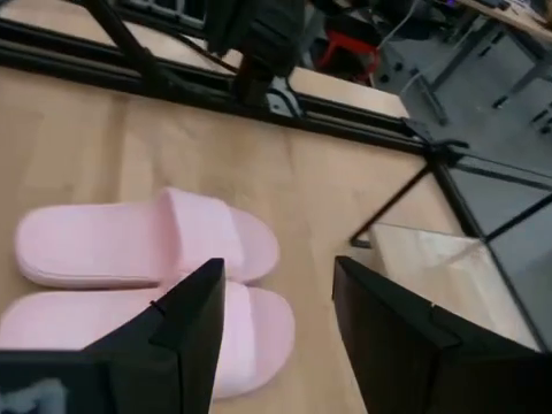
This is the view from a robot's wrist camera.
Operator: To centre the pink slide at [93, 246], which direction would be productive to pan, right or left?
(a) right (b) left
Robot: (b)
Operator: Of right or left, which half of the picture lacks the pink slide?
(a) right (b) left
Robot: (a)
